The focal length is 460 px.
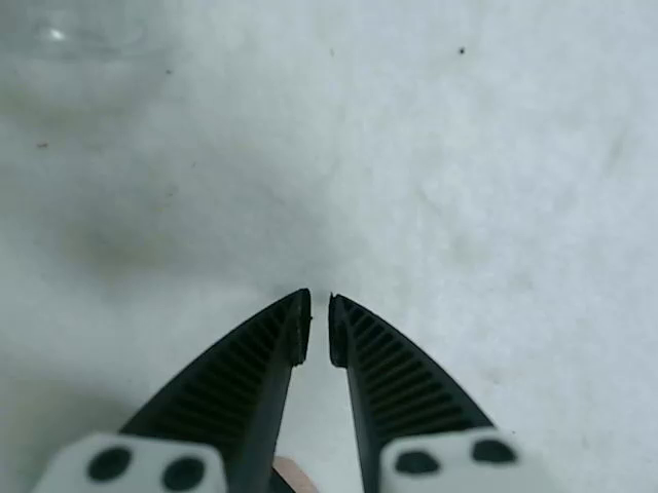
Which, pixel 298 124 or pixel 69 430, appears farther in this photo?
pixel 69 430

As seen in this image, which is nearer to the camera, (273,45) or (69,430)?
(273,45)

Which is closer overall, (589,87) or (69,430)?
(589,87)

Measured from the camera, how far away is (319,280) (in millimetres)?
138

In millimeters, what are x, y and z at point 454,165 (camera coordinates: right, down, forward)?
(31, -22, 124)

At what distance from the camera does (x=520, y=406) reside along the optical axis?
0.509ft

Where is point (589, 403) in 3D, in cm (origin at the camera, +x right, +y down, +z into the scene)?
(8.3, 5.2, 15.5)

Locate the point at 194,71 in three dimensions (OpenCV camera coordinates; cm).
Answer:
(-3.6, -4.4, 11.6)

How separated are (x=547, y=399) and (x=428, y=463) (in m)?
0.099

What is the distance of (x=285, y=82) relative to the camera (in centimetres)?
11.6

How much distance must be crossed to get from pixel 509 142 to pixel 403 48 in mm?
36

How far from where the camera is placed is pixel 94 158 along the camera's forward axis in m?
0.125

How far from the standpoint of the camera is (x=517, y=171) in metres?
0.124

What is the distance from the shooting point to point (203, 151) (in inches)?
4.87

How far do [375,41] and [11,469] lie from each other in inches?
7.78

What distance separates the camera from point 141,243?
0.135 metres

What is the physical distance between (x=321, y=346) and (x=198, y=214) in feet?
0.185

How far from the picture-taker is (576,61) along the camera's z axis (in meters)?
0.112

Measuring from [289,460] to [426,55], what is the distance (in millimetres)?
140

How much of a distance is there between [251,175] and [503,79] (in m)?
0.069

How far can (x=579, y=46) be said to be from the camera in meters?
0.111
